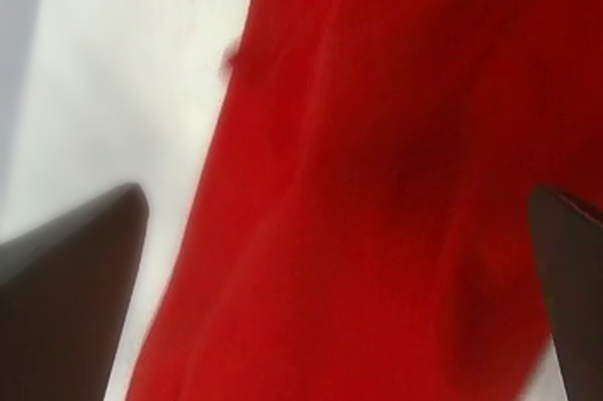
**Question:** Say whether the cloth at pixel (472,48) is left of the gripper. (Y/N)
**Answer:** N

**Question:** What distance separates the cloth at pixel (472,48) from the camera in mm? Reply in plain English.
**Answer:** The depth is 174 mm.

